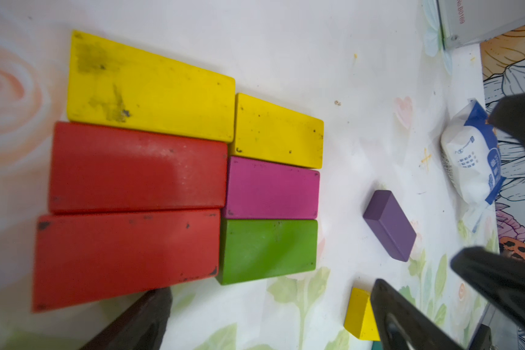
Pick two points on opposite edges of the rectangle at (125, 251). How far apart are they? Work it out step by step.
Real size ≈ 2.9 cm
Edge pixels: (124, 213), (127, 293)
Size in the image = √((127 - 124)² + (293 - 213)²) = 80 px
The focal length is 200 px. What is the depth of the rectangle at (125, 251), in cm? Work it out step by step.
Depth = focal length × real size / size in the image = 200 × 2.9 / 80 = 7.2 cm
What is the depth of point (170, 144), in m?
0.086
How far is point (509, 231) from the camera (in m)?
0.449
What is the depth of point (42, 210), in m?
0.077
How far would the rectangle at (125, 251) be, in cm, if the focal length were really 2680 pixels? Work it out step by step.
Depth = focal length × real size / size in the image = 2680 × 2.9 / 80 = 97.2 cm
